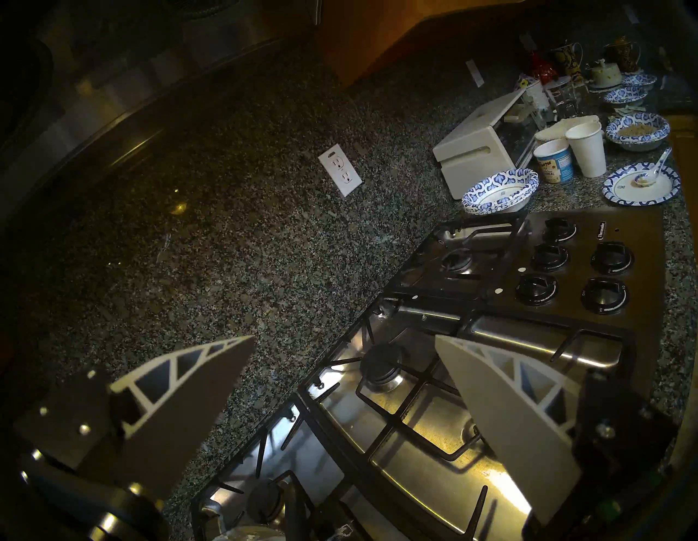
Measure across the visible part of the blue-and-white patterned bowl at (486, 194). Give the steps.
Physical size ~ 17.9 cm
Opposite edges: (462, 196), (537, 187)
Apparent size = sqrt((537 - 462)**2 + (196 - 187)**2) = 76 px
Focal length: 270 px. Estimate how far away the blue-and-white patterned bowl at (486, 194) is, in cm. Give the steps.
Depth = focal length * physical size / apparent size = 270 * 17.9 / 76 = 63.6 cm
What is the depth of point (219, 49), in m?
0.421
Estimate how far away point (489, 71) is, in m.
0.995
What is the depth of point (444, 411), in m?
0.346
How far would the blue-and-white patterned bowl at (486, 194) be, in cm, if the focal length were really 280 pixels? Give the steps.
Depth = focal length * physical size / apparent size = 280 * 17.9 / 76 = 65.9 cm
